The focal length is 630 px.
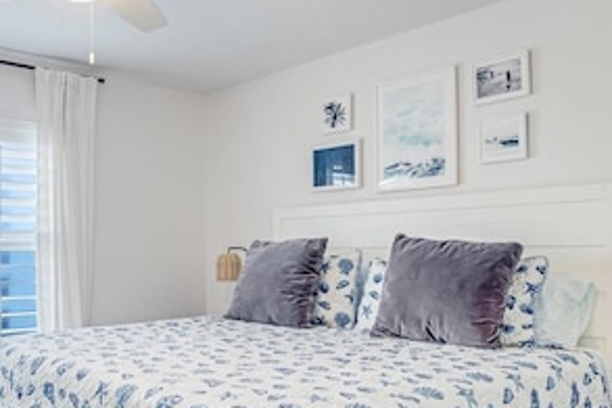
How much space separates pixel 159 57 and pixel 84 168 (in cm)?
88

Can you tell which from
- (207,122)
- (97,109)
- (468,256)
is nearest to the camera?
(468,256)

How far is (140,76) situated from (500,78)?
91.4 inches

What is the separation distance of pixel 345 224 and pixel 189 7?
162 cm

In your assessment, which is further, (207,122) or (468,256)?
(207,122)

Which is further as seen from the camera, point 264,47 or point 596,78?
point 264,47

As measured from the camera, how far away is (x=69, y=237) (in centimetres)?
388

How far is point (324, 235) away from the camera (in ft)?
13.5

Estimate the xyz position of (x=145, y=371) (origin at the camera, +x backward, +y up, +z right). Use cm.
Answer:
(-209, -58, -56)

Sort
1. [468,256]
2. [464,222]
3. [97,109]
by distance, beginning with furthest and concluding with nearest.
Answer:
[97,109], [464,222], [468,256]

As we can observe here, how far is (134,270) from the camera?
4.42m

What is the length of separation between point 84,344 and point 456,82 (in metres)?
2.41

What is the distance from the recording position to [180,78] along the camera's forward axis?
4.54m

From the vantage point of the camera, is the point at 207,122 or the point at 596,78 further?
the point at 207,122

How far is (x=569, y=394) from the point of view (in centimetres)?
260

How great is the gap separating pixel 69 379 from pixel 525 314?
1974mm

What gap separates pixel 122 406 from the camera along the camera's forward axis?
72.9 inches

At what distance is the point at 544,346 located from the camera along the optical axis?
9.71 ft

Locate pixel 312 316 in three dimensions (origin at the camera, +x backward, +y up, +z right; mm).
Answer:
(-3484, -622, 10)

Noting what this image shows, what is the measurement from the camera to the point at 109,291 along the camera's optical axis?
4.24 metres

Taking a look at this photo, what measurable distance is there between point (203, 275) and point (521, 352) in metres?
2.78

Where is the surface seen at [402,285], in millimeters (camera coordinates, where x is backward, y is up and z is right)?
(-3074, -388, 416)

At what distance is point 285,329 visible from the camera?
10.9 ft
